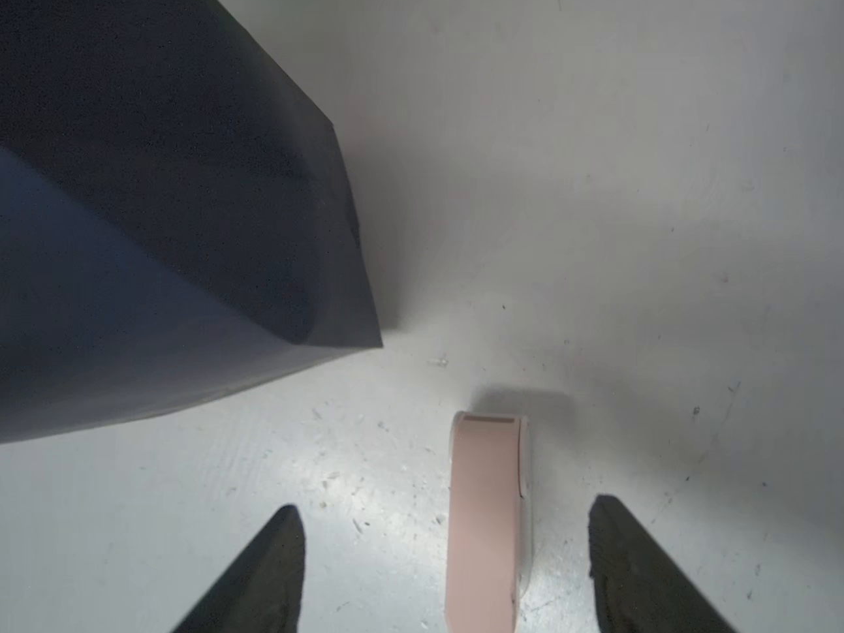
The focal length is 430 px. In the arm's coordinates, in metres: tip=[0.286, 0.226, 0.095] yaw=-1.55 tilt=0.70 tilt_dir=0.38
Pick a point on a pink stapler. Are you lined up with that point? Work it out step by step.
Pink stapler: pixel (482, 515)
Spot straight below the gripper: (471, 466)
Error right in the picture ≈ 0.004 m
Error up in the picture ≈ -0.014 m
Picture right, in the arm's axes = (cos(yaw), sin(yaw)) = (cos(-1.55), sin(-1.55)) = (0.021, -1.000)
Picture up, in the arm's axes = (-sin(yaw), cos(yaw)) = (1.000, 0.021)
Move = error right × picture right + error up × picture up = 0.004 × (0.021, -1.000) + (-0.014) × (1.000, 0.021) = (-0.014, -0.004) m
Target = tip + move = (0.286, 0.226) + (-0.014, -0.004) = (0.272, 0.222) m
Length of the move = √((-0.014)² + (-0.004)²) = 0.015 m
Lined up (within 0.02 m)? 0.015 < 0.02, so yes
